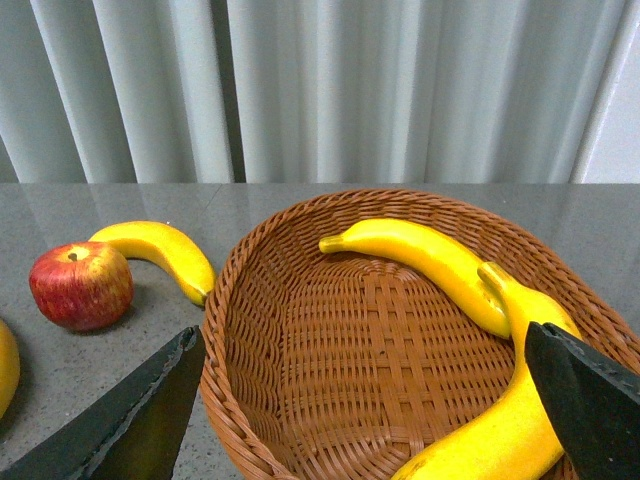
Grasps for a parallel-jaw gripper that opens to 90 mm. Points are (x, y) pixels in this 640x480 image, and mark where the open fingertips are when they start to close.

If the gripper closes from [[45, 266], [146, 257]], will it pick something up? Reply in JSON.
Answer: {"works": false, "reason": "slips"}

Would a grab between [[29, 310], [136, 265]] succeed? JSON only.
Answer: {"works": true}

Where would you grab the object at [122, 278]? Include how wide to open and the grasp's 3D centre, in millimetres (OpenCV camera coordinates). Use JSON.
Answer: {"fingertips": [[27, 293], [136, 280]], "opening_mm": 84, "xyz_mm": [-198, 35, 331]}

